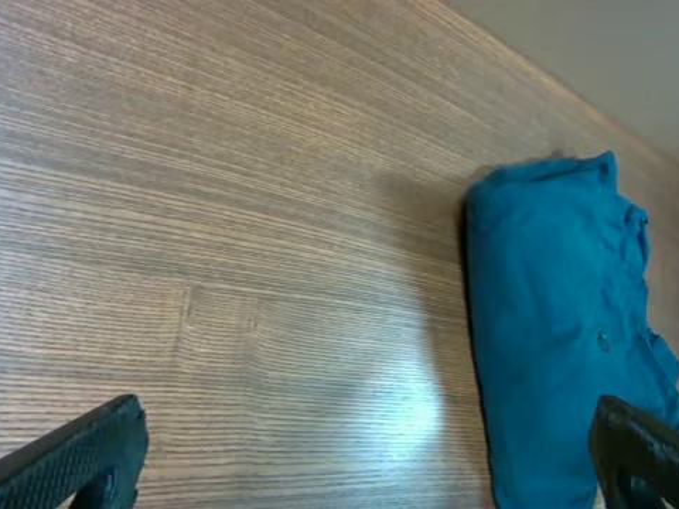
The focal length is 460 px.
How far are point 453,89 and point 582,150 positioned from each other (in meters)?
0.18

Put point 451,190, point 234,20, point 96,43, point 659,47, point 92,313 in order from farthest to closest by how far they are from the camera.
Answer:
point 659,47 > point 451,190 > point 234,20 > point 96,43 > point 92,313

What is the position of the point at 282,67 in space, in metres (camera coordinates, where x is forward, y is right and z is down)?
(0.296, -0.036, -0.120)

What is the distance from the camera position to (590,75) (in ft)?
1.49

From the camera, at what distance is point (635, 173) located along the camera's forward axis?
51.5 cm

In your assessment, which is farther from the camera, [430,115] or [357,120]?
[430,115]

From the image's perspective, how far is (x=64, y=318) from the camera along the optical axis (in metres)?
0.21

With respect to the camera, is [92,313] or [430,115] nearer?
[92,313]

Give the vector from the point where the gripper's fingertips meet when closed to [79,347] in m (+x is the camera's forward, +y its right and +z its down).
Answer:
(0.120, -0.123, 0.008)

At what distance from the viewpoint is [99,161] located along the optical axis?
0.23 metres

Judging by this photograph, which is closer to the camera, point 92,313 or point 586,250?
point 92,313

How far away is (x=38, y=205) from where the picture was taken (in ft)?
0.71

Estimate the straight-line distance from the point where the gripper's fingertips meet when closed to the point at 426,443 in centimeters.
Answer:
22.8

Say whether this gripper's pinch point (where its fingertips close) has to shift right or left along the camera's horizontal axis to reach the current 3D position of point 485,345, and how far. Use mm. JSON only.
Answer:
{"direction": "right", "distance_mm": 98}

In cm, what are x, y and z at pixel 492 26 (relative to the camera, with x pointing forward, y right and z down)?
(40.7, 14.0, -20.8)

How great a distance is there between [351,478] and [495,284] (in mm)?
155

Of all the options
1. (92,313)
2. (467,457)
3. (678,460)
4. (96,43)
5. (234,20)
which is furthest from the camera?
(467,457)

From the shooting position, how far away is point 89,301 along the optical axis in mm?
220

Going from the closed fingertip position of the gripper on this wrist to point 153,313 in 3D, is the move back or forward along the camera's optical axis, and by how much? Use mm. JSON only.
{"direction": "forward", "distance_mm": 137}

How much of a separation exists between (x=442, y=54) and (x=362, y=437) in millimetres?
304

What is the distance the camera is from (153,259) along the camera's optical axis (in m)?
0.24

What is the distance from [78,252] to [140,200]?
3.8 cm

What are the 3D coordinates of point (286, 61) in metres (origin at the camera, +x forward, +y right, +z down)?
(0.298, -0.034, -0.124)

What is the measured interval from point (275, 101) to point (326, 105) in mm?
37

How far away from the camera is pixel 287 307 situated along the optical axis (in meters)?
0.27

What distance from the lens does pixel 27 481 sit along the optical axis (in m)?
0.07

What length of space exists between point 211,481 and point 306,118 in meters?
0.22
